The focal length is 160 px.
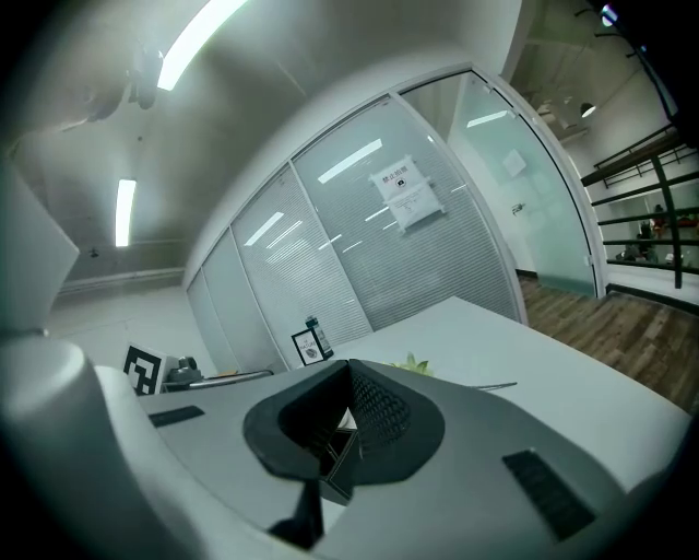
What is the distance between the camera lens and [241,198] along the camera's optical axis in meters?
1.698

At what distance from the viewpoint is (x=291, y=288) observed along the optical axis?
4.932ft

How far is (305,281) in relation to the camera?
1.435 metres

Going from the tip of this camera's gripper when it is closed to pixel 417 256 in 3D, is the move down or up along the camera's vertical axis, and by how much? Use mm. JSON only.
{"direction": "up", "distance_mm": 208}

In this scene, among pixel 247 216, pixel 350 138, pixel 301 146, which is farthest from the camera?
pixel 247 216

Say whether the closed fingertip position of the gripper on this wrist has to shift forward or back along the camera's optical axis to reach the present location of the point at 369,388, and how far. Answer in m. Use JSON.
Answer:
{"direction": "back", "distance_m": 0.031}

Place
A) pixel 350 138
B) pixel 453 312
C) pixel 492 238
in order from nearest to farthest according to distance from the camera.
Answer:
1. pixel 453 312
2. pixel 492 238
3. pixel 350 138

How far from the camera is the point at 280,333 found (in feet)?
5.358

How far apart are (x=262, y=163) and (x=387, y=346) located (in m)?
2.160

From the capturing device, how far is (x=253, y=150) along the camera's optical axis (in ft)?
5.122

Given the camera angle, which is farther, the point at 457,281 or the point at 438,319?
the point at 457,281

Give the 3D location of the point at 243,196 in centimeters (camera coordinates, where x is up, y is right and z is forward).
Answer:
(100.4, -129.0, 168.7)

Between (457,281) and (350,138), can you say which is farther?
(350,138)

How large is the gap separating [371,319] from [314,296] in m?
0.535

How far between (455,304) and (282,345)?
1.658 meters

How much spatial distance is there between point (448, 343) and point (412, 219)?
0.874 metres

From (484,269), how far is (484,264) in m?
0.037

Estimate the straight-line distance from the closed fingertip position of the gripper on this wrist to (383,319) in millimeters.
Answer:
1181

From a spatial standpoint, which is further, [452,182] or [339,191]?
[339,191]

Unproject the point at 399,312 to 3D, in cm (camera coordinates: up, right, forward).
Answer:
(-24.8, 37.2, 118.0)

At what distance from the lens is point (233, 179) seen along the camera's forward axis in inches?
68.14

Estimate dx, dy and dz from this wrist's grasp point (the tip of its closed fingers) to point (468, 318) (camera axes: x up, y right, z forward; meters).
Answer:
(-0.099, 0.458, 0.431)

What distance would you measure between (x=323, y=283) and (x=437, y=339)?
1007 mm

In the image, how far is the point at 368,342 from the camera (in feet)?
2.710

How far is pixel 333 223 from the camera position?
1.280m

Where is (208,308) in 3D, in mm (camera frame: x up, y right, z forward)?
(-503, -2347, 2238)

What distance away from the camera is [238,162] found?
1.661 meters
